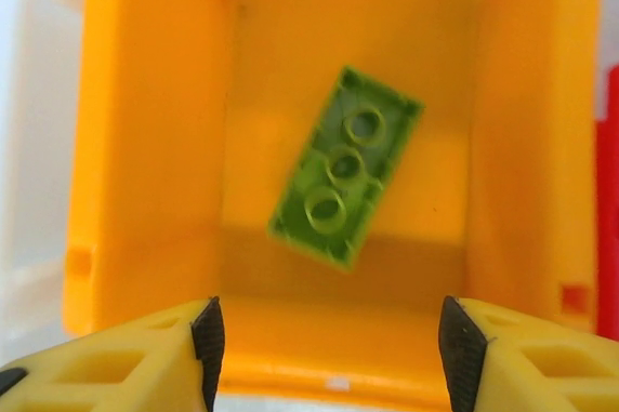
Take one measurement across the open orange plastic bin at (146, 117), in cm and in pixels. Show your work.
True size ~ 11.7 cm
Edge pixels: (76, 140), (594, 161)
Size in pixels = sqrt((594 - 76)**2 + (161 - 140)**2) = 518 px
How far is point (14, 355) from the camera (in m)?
0.19
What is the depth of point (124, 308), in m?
0.12
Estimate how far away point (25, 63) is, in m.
0.19
